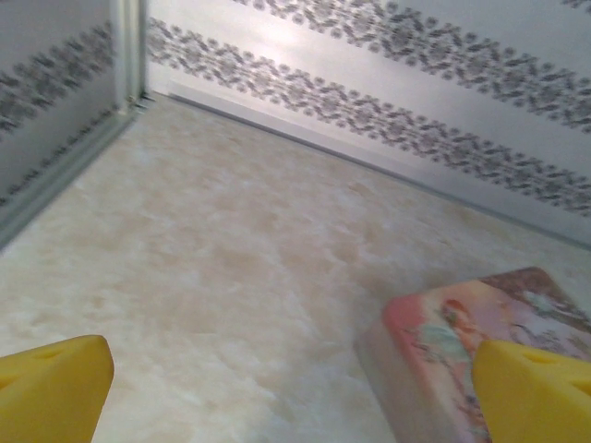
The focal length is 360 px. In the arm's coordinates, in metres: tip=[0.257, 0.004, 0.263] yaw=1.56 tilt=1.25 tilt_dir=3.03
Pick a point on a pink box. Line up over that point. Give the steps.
Pink box: at (434, 336)
Spot straight below the gripper: below the picture
Offset right in the picture ≈ 0.182 m
Offset up in the picture ≈ 0.117 m
Picture right, in the arm's axes = (cos(yaw), sin(yaw)) = (cos(1.56), sin(1.56)) = (0.011, 1.000)
Picture up, in the arm's axes = (-sin(yaw), cos(yaw)) = (-1.000, 0.011)
Move = offset right × picture right + offset up × picture up = 0.182 × (0.011, 1.000) + 0.117 × (-1.000, 0.011) = (-0.115, 0.183) m
Goal = tip + move = (0.257, 0.004) + (-0.115, 0.183) = (0.142, 0.187) m
Distance to move = √((-0.115)² + 0.183²) = 0.216 m
Lined up before moving (within 0.02 m)? 0.216 ≥ 0.02, so no
